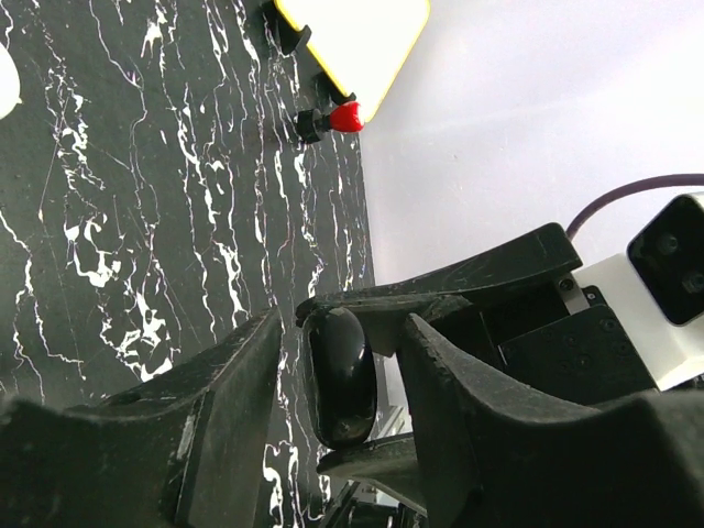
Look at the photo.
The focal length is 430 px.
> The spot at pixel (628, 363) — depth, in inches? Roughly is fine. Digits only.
7
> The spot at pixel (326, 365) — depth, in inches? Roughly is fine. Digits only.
5
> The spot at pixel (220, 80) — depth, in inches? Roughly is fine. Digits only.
15
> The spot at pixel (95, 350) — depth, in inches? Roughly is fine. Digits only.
10
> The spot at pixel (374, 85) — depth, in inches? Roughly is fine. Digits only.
26
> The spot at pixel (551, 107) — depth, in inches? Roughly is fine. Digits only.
26
